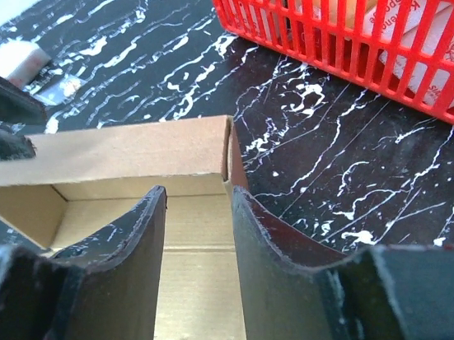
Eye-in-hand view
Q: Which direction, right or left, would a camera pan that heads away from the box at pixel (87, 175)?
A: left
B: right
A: B: right
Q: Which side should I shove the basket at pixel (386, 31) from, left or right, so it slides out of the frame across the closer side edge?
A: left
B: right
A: A: left
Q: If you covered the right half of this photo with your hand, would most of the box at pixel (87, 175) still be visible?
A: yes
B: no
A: A: yes
